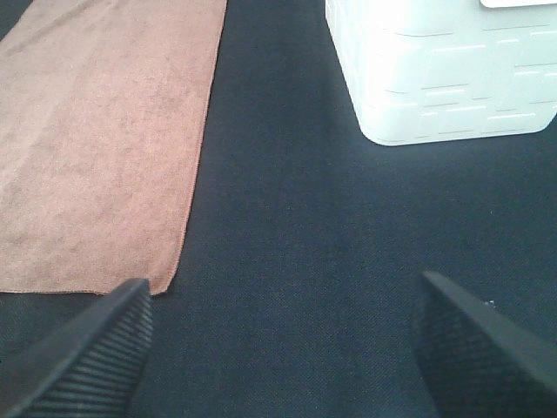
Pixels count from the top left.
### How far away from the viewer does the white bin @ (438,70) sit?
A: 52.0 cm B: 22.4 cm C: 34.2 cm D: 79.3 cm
C: 34.2 cm

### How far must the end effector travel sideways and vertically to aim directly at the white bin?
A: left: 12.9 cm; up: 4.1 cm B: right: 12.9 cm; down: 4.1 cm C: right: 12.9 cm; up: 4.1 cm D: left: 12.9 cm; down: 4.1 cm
C: right: 12.9 cm; up: 4.1 cm

